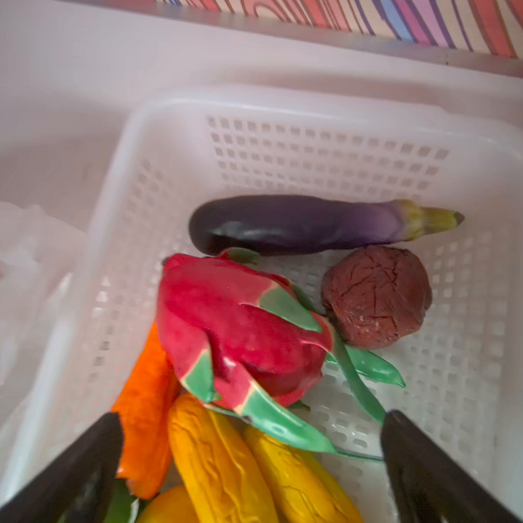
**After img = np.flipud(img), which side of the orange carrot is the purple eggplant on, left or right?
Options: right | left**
right

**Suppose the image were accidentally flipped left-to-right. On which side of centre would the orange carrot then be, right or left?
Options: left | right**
right

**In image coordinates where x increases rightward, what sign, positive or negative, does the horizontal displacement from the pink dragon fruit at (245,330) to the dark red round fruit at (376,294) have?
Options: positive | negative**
positive

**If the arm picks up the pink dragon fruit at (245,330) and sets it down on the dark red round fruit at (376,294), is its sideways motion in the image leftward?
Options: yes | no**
no

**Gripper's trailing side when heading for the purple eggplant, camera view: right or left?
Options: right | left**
left

